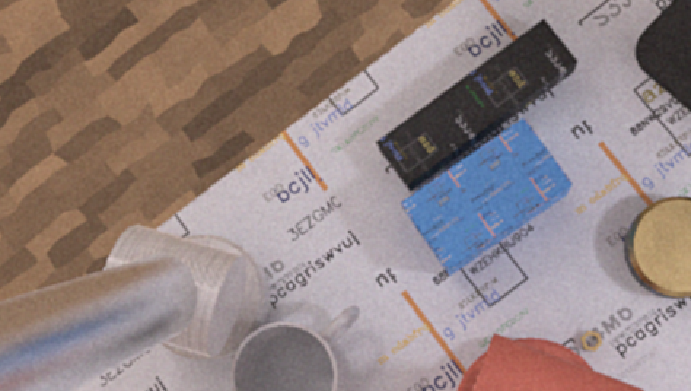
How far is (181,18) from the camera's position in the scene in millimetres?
1880

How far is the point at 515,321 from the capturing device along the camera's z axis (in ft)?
3.00

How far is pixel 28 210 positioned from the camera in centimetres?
186.0

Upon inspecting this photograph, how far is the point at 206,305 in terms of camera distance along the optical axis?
787mm

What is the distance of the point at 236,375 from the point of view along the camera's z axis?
864mm

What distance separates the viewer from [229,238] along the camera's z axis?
3.138ft

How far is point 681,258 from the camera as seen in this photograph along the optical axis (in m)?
0.87

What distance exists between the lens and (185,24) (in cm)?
187.7
